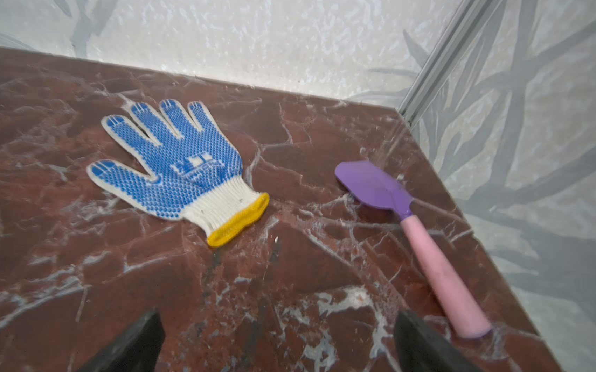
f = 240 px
1. How far does the point at (341, 207) lie from the point of view of this shot? (Unit: inches) Answer in JSON.
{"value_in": 10.9}
2. How far does the point at (349, 43) lie from the point of view of this shot? (Unit: inches) Answer in JSON.
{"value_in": 16.3}
3. How far does the point at (466, 90) lie from the point of view of this shot? (Unit: inches) Answer in JSON.
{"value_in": 16.1}
4. How far does the point at (226, 52) lie from the point of view of this shot? (Unit: inches) Answer in JSON.
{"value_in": 15.5}
5. How far does the point at (531, 174) lie from the point of view of this shot? (Unit: inches) Answer in JSON.
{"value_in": 12.6}
6. How far does the point at (550, 83) lie from the point of view of this shot? (Unit: inches) Answer in JSON.
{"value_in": 12.2}
7. In this picture, how far from the camera is the point at (236, 22)? (Unit: inches) Answer in JSON.
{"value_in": 14.5}
8. Say how far the point at (236, 22) is from the point at (341, 207). (Unit: inches) Answer in JSON.
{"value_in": 12.5}
